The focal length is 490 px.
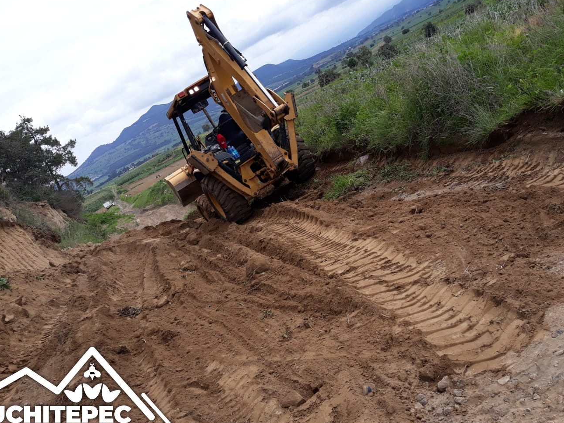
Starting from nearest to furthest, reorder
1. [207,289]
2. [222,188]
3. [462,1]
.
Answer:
[207,289]
[222,188]
[462,1]

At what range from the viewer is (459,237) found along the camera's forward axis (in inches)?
191

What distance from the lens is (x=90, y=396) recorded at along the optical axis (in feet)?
14.5

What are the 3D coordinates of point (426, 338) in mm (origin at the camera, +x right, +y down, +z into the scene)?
(1072, 937, 3631)

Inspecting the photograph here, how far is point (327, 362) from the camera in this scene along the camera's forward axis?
3715mm

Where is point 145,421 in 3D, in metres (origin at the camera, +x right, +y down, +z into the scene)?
(-1.06, 1.63, 3.85)

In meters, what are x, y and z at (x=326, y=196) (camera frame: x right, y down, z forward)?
(0.82, -0.28, 8.88)

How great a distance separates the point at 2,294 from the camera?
816 centimetres

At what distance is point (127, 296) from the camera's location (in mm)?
7400

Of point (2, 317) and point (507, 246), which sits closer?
point (507, 246)

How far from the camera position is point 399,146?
8.68 m

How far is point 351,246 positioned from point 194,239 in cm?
496

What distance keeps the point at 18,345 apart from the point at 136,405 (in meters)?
2.92

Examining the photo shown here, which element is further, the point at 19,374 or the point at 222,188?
the point at 222,188

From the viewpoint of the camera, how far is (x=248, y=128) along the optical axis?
29.8 ft

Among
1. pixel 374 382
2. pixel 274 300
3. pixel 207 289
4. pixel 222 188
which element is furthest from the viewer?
pixel 222 188

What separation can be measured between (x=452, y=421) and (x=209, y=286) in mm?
4104

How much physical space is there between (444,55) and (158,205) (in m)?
20.0

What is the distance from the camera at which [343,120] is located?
11.0 metres

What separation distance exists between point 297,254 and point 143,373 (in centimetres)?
244

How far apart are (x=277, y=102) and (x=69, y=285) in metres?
5.14

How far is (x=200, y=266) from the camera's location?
7.65 metres

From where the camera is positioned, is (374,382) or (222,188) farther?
(222,188)
